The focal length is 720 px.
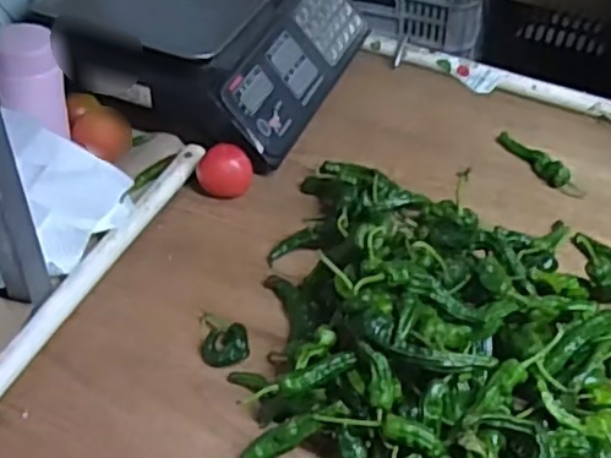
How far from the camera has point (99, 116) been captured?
2.839 ft

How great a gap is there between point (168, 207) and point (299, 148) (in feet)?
0.592

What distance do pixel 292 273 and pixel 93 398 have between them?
23.0 centimetres

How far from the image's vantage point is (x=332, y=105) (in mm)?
958

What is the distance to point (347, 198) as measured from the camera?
0.757 m

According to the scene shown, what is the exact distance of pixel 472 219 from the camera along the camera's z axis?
0.661 meters

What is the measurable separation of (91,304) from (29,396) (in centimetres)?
11.0

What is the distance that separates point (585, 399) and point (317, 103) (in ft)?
1.584

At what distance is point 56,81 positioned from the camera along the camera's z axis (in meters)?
0.789

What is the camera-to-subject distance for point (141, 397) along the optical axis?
63.0 cm

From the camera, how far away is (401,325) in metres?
0.574

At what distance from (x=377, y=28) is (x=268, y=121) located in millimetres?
691

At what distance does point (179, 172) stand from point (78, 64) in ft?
0.569

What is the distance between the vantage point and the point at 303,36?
0.932 meters

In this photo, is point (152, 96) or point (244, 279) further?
point (152, 96)

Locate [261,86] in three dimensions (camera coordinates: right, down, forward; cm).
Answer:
(-5.1, -16.2, 84.8)

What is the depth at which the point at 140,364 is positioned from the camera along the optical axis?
65.5cm

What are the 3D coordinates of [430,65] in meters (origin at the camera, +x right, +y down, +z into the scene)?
(0.173, -0.225, 1.028)

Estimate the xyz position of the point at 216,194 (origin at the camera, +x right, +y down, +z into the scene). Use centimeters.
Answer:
(-10.0, -3.7, 80.8)
